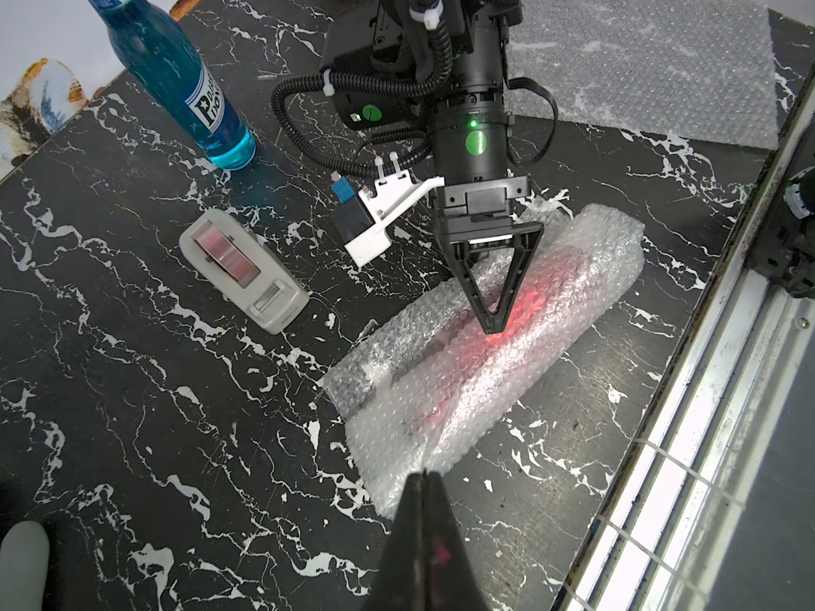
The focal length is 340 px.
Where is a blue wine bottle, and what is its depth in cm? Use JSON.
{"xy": [153, 47], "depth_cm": 26.3}
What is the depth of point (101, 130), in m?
0.410
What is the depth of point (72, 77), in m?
0.419
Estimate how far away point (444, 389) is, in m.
0.272
